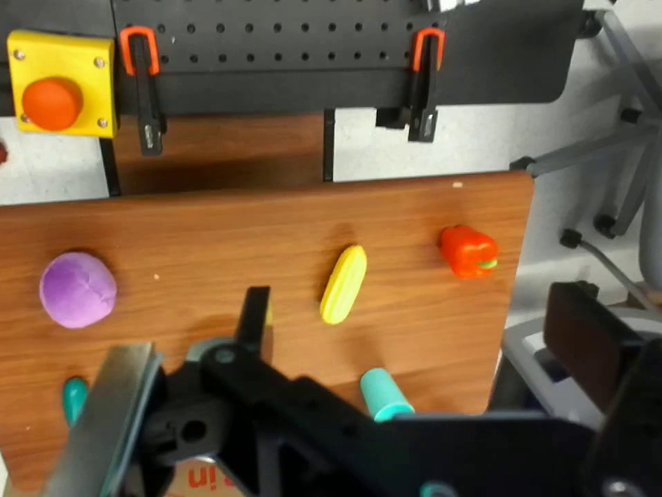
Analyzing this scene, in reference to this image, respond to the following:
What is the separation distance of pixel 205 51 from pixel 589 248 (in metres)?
1.32

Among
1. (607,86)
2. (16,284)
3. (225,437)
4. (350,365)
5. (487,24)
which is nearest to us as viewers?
(225,437)

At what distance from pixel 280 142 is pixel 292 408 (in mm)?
763

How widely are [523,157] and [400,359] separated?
3.162ft

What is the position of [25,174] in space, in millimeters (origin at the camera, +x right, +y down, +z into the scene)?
(-702, -171, 1153)

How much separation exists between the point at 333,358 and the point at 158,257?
0.24 metres

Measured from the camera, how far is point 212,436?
11.5 cm

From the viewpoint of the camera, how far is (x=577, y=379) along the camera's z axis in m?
0.14

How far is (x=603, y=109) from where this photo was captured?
1383 millimetres

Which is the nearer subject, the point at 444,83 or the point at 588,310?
the point at 588,310

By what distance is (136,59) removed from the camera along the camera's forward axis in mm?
438

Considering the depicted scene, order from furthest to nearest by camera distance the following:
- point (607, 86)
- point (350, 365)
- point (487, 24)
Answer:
point (607, 86)
point (350, 365)
point (487, 24)

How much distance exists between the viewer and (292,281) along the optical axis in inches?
21.11

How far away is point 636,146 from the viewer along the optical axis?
142.1 cm

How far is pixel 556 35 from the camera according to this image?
0.53 m

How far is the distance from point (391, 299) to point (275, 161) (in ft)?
1.20

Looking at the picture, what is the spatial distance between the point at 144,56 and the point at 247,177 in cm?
40.3

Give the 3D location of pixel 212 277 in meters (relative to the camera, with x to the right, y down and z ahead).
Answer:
(-0.121, 0.030, 0.511)

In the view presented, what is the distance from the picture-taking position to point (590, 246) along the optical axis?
145.1cm

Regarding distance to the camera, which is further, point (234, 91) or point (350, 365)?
point (350, 365)

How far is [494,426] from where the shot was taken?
0.316 ft

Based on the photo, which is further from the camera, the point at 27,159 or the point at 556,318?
the point at 27,159

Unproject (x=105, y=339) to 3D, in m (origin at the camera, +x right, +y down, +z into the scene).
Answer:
(-0.230, 0.093, 0.512)
